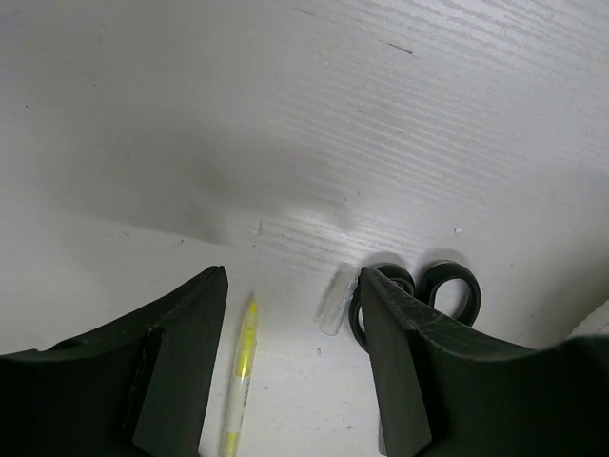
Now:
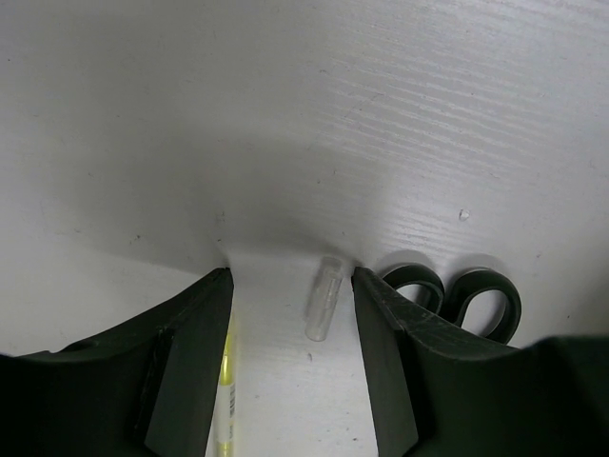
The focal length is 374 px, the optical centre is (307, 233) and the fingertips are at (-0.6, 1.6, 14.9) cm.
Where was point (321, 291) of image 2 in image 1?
[337, 292]
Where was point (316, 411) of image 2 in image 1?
[318, 401]
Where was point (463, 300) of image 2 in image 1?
[431, 288]
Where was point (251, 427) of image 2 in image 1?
[257, 417]
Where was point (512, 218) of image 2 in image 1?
[490, 232]
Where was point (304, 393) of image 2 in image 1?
[310, 385]
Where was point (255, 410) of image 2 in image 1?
[263, 401]
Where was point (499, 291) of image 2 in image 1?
[461, 280]
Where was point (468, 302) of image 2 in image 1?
[436, 290]
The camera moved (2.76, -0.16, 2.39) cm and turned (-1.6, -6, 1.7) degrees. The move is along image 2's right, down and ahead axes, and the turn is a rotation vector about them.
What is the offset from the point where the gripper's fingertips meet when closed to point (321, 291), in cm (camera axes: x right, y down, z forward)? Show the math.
In image 1: (337, 292)
Lens distortion: small
With the camera's turn undone = (337, 292) rotated by (1.6, 6, -1.7) degrees = (378, 281)
Shift in x = 378 - 321 = 57 px
Pixels from centre = 378 - 307 = 71 px
Depth = (focal length * move right - pixels from centre * move ahead) / shift = (374 * 2.76 - 71 * 2.39) / 57 = (1032.24 - 169.69) / 57 = 862.55 / 57 = 15.1 cm
Right of the camera = (x - centre x) * depth / focal length = (321 - 307) * 15.1 / 374 = 0.6 cm
Down from the camera = (y - centre y) * depth / focal length = (291 - 233) * 15.1 / 374 = 2.3 cm
Offset = (right, down, depth) - fingertips = (0.6, 2.3, 15.1) - (-0.6, 1.6, 14.9) = (1.2, 0.7, 0.2) cm
Would closing now pinch that exact spot? yes
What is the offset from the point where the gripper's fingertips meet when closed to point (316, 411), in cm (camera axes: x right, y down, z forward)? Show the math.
In image 1: (318, 401)
Lens distortion: small
With the camera's turn undone = (318, 401) rotated by (1.6, 6, -1.7) degrees = (362, 389)
Shift in x = 362 - 316 = 46 px
Pixels from centre = 362 - 307 = 55 px
Depth = (focal length * move right - pixels from centre * move ahead) / shift = (374 * 2.76 - 55 * 2.39) / 46 = (1032.24 - 131.45) / 46 = 900.79 / 46 = 19.6 cm
Right of the camera = (x - centre x) * depth / focal length = (316 - 307) * 19.6 / 374 = 0.5 cm
Down from the camera = (y - centre y) * depth / focal length = (411 - 233) * 19.6 / 374 = 9.3 cm
Offset = (right, down, depth) - fingertips = (0.5, 9.3, 19.6) - (-0.6, 1.6, 14.9) = (1.1, 7.7, 4.7) cm
Would closing now pinch that exact spot? no
